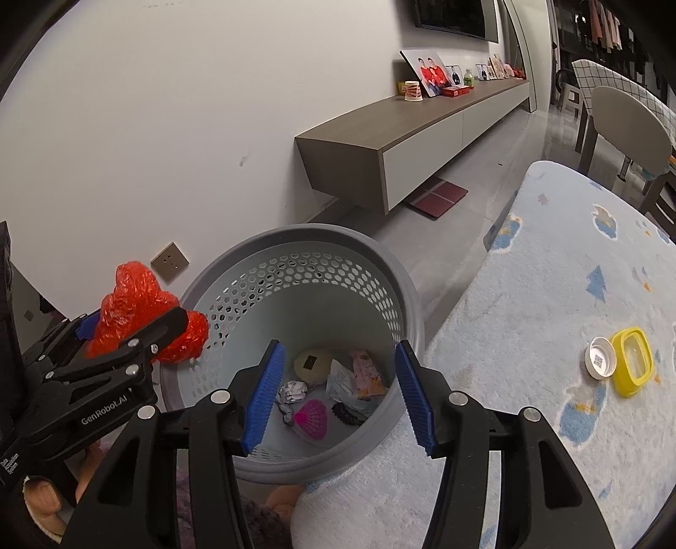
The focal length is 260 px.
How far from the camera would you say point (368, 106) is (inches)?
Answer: 31.2 inches
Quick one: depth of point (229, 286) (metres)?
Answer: 0.308 metres
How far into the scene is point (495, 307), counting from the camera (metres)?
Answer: 0.205 metres
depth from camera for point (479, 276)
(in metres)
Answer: 0.228 metres
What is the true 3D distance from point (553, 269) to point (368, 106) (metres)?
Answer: 0.889 metres
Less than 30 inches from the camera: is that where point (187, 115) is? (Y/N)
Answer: Y
